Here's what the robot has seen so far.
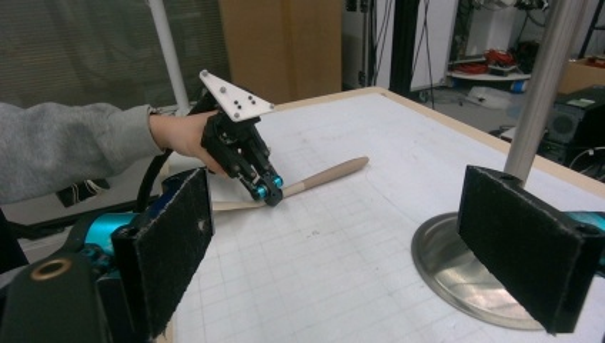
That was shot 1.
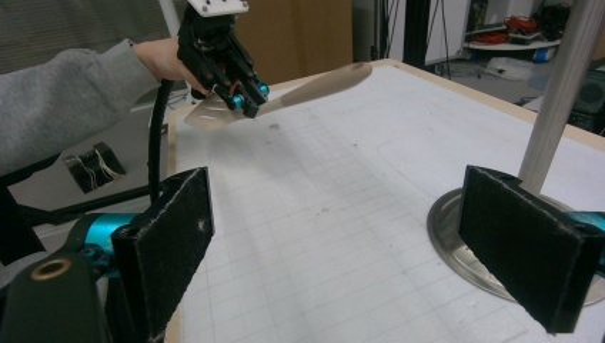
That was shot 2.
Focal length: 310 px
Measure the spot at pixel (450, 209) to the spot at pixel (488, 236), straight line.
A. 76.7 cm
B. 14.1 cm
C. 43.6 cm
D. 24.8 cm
D. 24.8 cm
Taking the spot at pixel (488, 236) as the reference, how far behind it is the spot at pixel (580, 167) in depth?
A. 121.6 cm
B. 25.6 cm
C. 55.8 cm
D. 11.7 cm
B. 25.6 cm
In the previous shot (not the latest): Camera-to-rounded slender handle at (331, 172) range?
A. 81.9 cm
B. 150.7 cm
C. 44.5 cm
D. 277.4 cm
C. 44.5 cm
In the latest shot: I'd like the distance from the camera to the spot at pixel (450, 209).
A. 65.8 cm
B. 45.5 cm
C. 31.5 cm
C. 31.5 cm
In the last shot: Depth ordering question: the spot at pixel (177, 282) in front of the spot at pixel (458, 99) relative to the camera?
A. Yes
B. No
A. Yes
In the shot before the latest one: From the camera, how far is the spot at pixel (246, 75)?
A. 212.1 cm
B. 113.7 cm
A. 212.1 cm
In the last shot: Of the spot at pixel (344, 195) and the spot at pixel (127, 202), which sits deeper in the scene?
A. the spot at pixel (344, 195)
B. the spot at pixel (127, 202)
B. the spot at pixel (127, 202)
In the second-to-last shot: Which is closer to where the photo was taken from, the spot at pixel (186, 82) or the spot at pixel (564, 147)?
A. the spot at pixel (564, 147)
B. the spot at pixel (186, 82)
A. the spot at pixel (564, 147)
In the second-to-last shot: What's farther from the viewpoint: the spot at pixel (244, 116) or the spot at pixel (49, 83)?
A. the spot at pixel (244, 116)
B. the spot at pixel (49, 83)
B. the spot at pixel (49, 83)
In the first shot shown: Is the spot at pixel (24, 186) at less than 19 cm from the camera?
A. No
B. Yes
A. No
